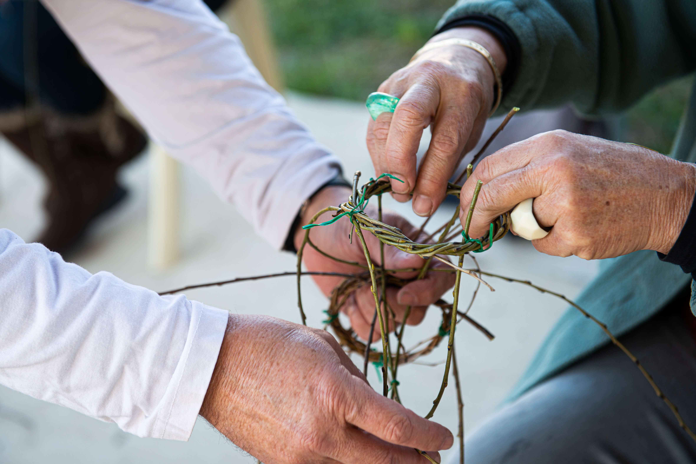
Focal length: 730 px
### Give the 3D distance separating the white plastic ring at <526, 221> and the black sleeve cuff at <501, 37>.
Somewhere around 18.1 cm.

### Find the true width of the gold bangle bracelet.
I'd estimate 5.8 cm.

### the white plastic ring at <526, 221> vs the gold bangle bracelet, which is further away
The gold bangle bracelet, it's more distant.

